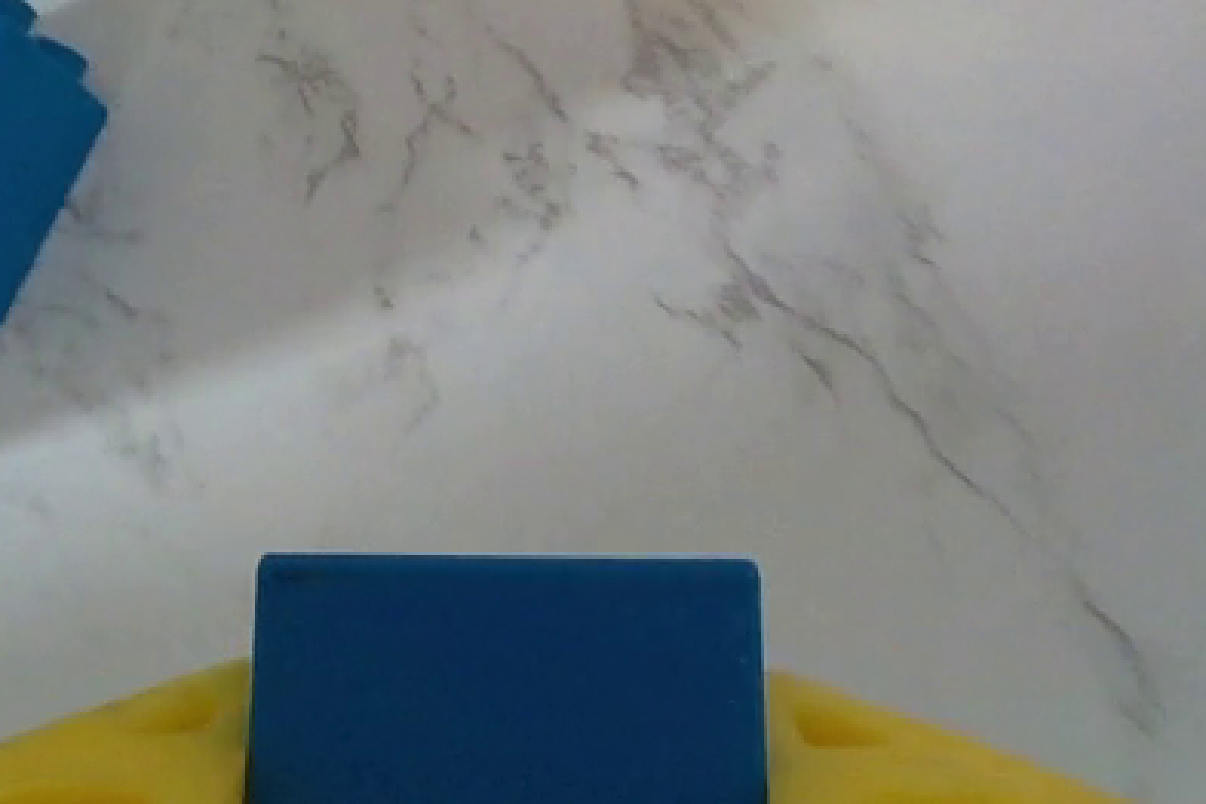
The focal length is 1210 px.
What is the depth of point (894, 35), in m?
0.17
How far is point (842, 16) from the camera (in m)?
0.18
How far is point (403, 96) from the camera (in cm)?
18.4
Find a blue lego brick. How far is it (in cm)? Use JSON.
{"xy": [510, 750], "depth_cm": 7.2}
